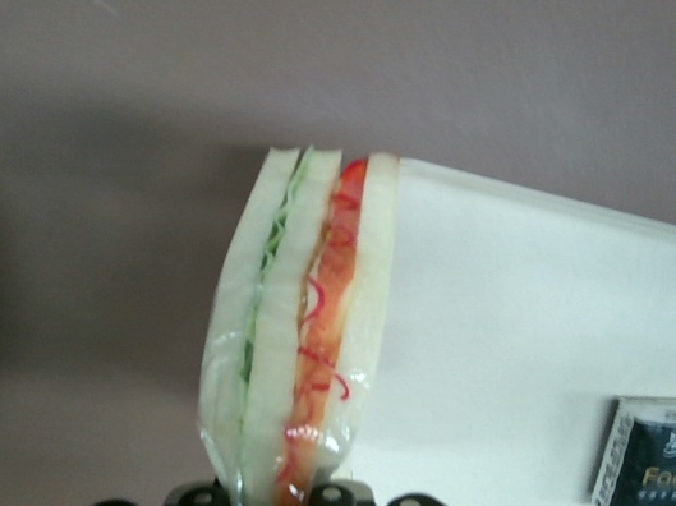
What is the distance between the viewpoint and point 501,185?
0.257 m

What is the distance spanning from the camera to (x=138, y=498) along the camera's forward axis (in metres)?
0.295

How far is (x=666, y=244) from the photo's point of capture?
0.881 feet

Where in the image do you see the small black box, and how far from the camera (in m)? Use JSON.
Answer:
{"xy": [662, 463], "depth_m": 0.277}

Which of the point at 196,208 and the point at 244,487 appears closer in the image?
the point at 244,487

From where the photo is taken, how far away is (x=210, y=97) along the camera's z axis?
24.3cm

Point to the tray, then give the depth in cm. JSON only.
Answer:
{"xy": [533, 326], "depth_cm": 27.6}

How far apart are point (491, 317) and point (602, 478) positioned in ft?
0.423

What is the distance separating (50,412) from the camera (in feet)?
0.917

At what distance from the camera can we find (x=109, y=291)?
264 millimetres

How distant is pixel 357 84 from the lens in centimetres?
24.4

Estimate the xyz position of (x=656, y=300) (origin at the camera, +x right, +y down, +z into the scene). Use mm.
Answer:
(180, 27, 276)

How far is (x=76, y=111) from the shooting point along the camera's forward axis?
0.243 metres

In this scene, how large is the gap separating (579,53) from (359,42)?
10.9 cm

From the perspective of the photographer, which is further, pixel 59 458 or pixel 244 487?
pixel 59 458

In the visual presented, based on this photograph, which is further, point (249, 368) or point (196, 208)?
point (196, 208)

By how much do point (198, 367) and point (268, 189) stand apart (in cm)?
15.0

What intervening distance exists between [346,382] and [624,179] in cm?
21.0

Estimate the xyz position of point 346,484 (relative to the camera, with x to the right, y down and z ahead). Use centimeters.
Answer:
(0.2, 6.0, 12.6)
